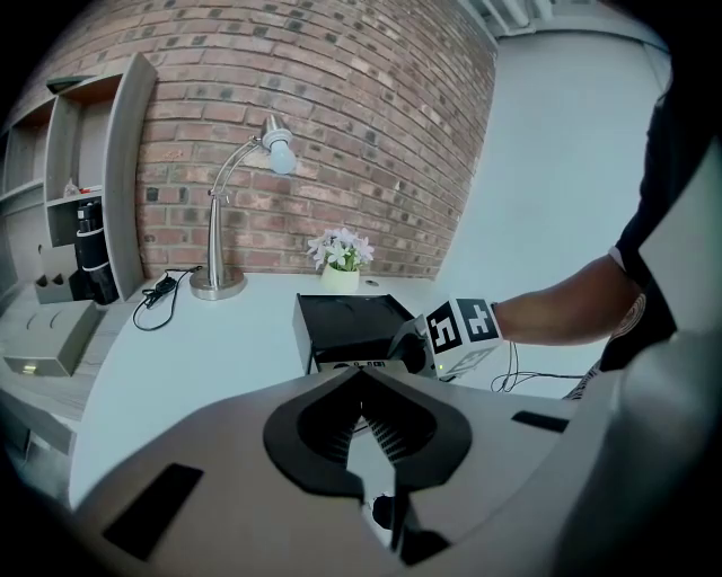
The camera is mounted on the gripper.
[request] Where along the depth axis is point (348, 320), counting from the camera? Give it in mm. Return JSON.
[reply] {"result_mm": 322}
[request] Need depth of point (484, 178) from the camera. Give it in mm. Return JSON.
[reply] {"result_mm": 744}
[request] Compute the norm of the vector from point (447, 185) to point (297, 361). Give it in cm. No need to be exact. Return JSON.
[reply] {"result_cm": 96}
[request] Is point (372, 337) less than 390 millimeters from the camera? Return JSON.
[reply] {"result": true}
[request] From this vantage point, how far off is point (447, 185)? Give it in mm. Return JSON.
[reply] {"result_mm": 727}
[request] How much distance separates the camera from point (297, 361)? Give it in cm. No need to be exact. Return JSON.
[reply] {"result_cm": 29}
